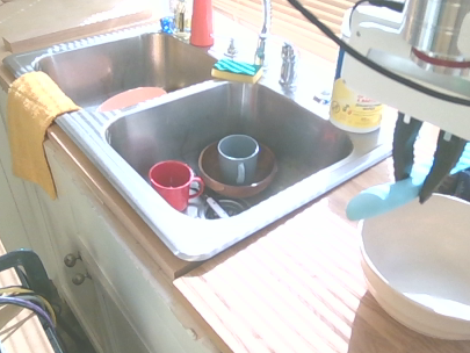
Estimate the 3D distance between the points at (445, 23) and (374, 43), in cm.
9.2
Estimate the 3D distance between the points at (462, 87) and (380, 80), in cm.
7.8
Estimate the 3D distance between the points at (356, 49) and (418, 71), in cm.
6.5
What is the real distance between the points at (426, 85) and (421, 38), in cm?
5.8
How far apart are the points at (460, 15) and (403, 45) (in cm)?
7.4
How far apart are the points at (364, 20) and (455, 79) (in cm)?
9.6
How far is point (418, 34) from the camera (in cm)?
35.5
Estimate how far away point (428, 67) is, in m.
0.391
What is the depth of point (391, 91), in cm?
42.8
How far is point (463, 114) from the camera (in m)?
0.382
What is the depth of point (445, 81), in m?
0.382
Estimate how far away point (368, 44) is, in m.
0.428
